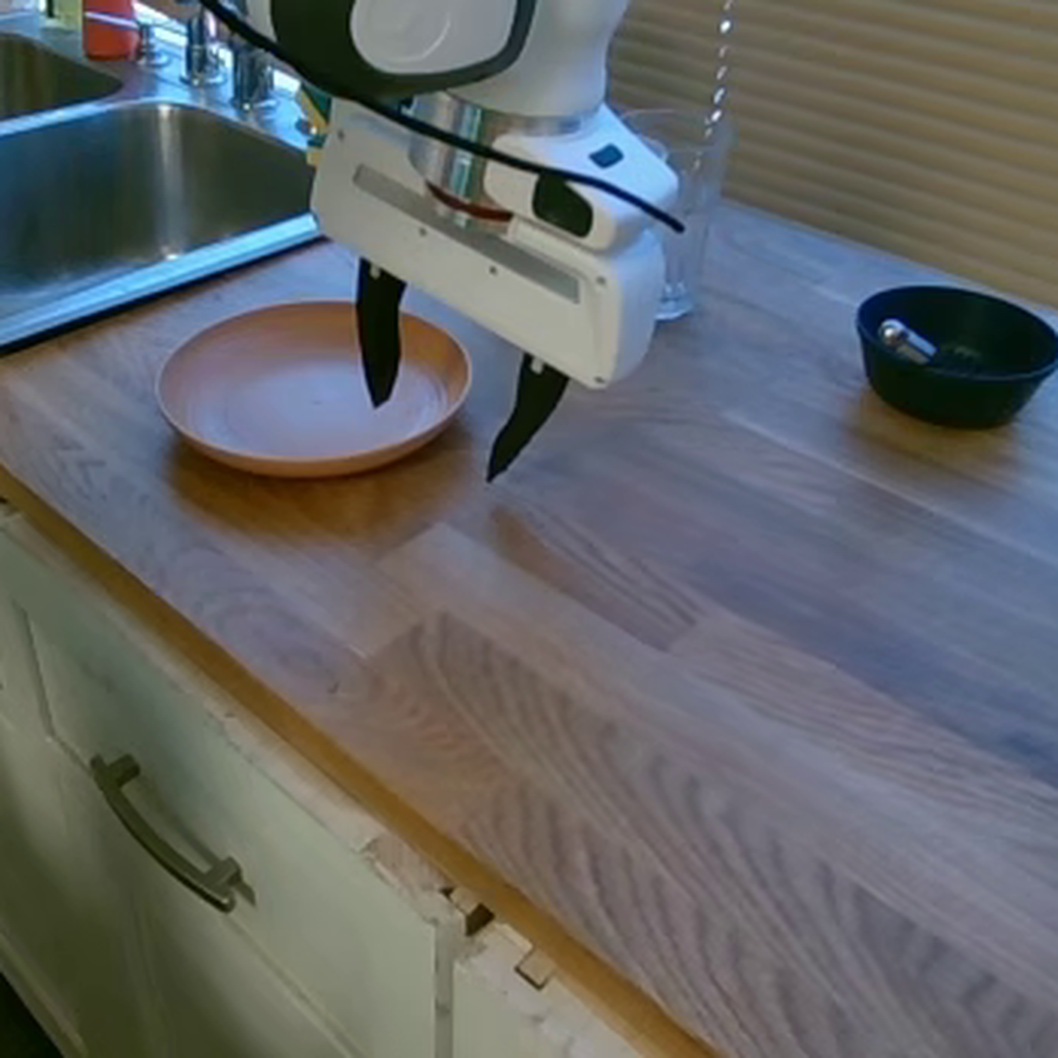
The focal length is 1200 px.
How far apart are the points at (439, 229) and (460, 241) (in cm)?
1.4
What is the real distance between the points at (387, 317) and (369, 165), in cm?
8.7
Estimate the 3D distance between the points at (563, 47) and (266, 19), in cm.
12.9
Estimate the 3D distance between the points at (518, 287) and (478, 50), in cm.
14.1
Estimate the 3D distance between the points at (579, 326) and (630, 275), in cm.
4.1
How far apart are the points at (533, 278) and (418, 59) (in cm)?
14.4
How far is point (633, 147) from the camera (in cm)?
55.7
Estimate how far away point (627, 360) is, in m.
0.567
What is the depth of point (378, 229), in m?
0.626
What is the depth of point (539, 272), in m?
0.574
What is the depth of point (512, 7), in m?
0.467
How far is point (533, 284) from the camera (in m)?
0.576
